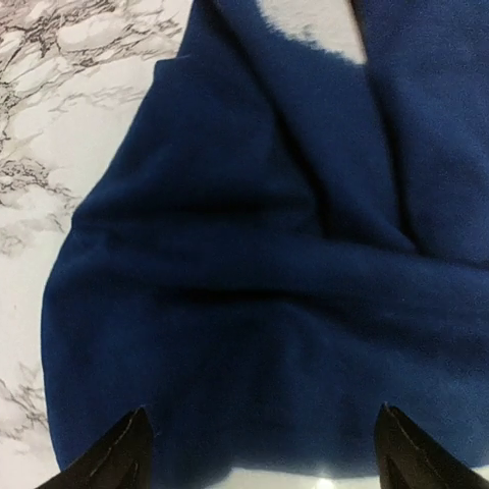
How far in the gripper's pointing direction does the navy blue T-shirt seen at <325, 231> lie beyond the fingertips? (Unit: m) 0.05 metres
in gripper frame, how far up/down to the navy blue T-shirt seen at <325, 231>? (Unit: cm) 4 centimetres up
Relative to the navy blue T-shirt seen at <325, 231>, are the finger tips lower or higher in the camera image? lower
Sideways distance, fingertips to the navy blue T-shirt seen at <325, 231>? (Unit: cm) 2 centimetres right
